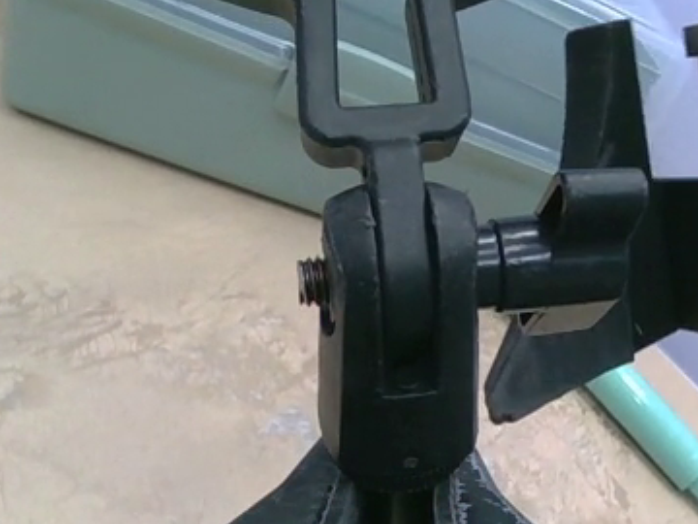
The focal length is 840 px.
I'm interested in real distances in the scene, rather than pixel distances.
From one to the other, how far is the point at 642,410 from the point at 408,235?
509 mm

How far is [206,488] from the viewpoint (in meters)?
0.408

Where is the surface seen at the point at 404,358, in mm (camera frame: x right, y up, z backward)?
(6, -11, -94)

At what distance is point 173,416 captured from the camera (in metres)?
0.433

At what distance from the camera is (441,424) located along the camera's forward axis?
9.9 cm

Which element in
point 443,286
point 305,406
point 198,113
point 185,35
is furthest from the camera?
point 198,113

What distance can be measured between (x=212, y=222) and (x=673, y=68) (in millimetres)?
320

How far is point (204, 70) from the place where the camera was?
0.521 m

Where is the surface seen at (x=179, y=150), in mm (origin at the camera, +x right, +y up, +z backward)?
(-109, 73, -568)

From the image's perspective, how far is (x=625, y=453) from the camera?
0.550 meters

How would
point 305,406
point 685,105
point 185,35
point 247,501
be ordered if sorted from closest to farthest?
point 247,501 < point 305,406 < point 185,35 < point 685,105

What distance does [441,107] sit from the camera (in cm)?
9.4

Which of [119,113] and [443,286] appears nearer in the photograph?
[443,286]

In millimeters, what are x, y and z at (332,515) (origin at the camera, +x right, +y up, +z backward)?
(-2, -29, -96)

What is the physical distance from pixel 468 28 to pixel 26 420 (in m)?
0.334

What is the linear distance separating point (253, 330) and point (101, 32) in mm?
194

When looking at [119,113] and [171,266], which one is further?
[119,113]

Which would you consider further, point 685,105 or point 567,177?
point 685,105

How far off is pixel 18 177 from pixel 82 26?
0.096 meters

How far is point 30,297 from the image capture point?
45.5 cm

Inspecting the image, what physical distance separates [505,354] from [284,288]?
322 millimetres

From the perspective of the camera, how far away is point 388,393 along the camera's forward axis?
0.097 metres

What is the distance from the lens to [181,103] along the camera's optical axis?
0.540 m
